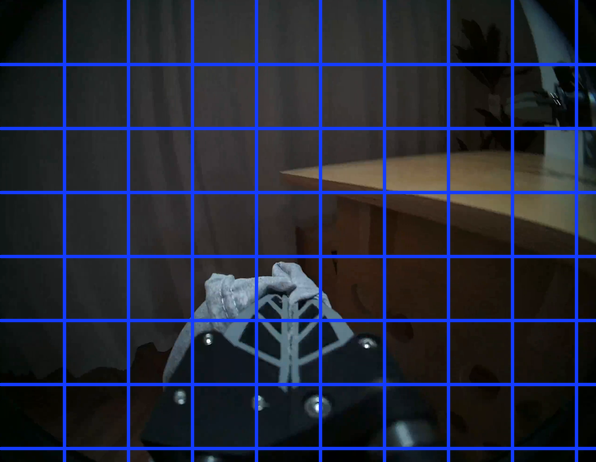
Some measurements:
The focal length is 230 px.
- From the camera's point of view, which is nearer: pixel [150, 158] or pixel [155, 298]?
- pixel [150, 158]
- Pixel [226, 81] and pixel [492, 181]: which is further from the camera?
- pixel [226, 81]
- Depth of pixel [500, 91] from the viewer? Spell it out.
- one hundred six centimetres
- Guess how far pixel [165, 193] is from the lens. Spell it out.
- seventy-nine centimetres
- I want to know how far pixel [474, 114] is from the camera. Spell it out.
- one hundred thirty-eight centimetres
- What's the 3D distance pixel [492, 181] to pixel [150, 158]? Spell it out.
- ninety-one centimetres
